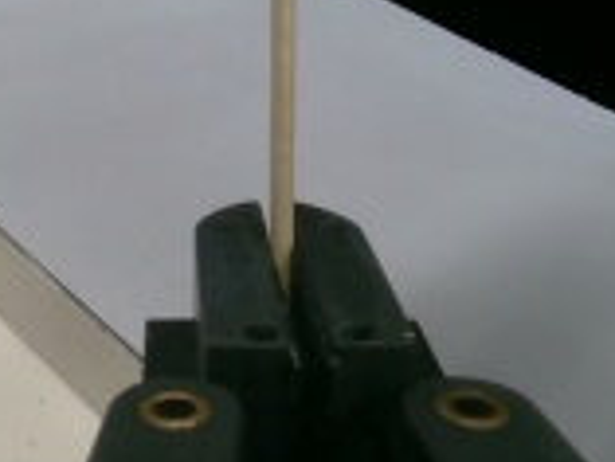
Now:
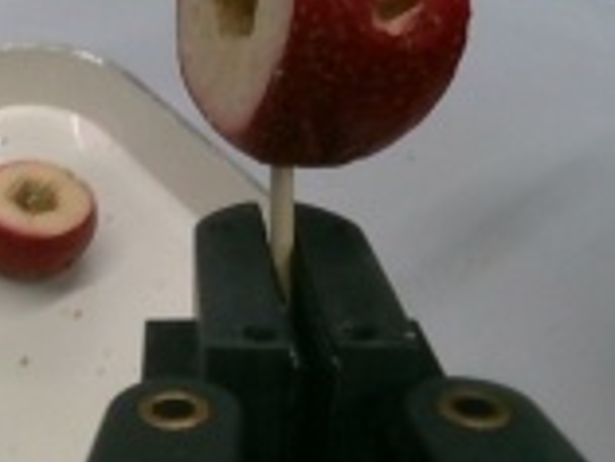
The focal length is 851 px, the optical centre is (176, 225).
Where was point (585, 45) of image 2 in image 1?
[459, 118]
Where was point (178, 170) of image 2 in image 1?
out of view
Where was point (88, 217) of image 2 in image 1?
out of view
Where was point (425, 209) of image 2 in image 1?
hidden
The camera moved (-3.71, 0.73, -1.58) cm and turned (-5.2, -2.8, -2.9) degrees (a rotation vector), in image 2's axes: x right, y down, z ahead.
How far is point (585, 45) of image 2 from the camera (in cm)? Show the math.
In image 1: (459, 118)
Lens distortion: small
Without the rotation = (459, 118) rotated by (5.2, 2.8, 2.9) degrees = (518, 52)
Parallax in x = 518 - 585 = -67 px
Pixels from centre = 518 - 176 = 342 px
Depth = (focal length * move right - pixels from centre * move ahead) / parallax = (851 * (-3.71) - 342 * (-1.58)) / (-67) = (-3157.21 - (-540.36)) / (-67) = -2616.85 / (-67) = 39.1 cm
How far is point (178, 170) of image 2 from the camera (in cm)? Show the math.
In image 1: out of view, so can't triangulate
Depth by eye ≈ 23.4 cm
